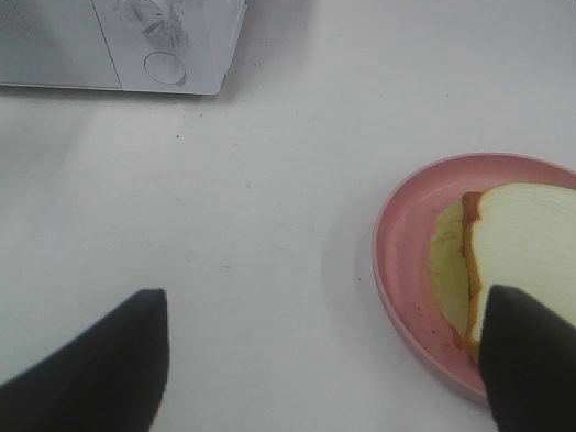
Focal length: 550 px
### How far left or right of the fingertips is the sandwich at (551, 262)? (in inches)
5.8 in right

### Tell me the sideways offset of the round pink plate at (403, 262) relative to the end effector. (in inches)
2.5 in right

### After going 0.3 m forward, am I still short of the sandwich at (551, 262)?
no

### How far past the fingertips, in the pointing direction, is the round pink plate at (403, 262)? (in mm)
about 250 mm

